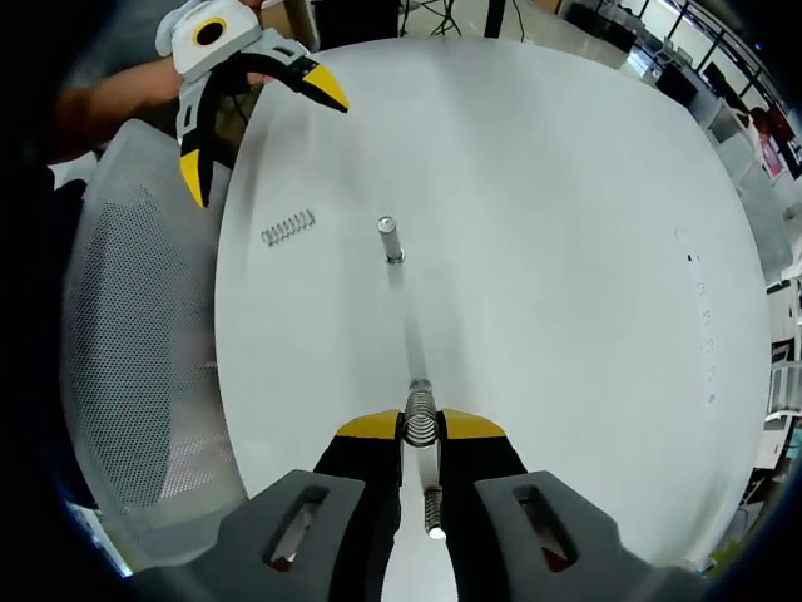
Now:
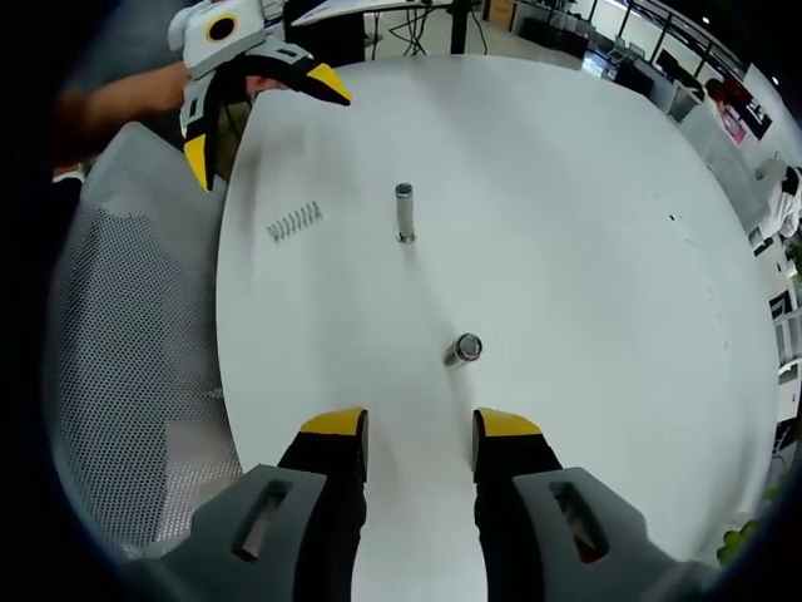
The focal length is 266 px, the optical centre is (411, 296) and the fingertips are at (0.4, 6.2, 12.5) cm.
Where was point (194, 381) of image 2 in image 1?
[192, 358]
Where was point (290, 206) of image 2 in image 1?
[285, 211]
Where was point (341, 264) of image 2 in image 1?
[329, 278]
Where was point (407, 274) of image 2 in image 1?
[392, 293]
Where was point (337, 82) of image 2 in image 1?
[335, 87]
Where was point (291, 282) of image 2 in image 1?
[282, 291]
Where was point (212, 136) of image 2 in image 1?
[206, 148]
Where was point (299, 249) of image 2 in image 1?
[292, 256]
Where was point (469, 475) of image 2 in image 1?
[434, 478]
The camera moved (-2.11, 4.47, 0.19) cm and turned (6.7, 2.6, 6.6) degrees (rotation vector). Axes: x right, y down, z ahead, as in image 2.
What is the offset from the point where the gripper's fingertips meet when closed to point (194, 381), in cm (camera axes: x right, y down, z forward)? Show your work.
Same point in image 1: (192, 358)
Lens distortion: too large to triangulate
Depth by eye ≈ 18.1 cm
Right of the camera ≈ -20.8 cm
Down from the camera ≈ 8.2 cm
Offset = (right, down, depth) - fingertips = (-20.8, 8.2, 18.1) - (0.4, 6.2, 12.5) = (-21.2, 2.0, 5.6) cm
Between the fingers? no
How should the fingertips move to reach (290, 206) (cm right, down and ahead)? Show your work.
Same point in image 1: (285, 211)
Lens distortion: noticeable, but triangulation still works here
Without the rotation = (285, 211) rotated by (-6.7, -2.6, -6.6) degrees = (266, 258)
Shift in y = 258 - 206 = 52 px
Pixels from centre = 258 - 296 = -38 px
Depth = (focal length × move down - pixels from centre × move ahead) / shift = (266 × 4.47 - (-38) × 0.19) / 52 = (1189.02 - (-7.22)) / 52 = 1196.24 / 52 = 23.0 cm
Right of the camera ≈ -11.8 cm
Down from the camera ≈ -8.8 cm
Offset = (right, down, depth) - fingertips = (-11.8, -8.8, 23.0) - (0.4, 6.2, 12.5) = (-12.2, -15.0, 10.5) cm
Between the fingers? no
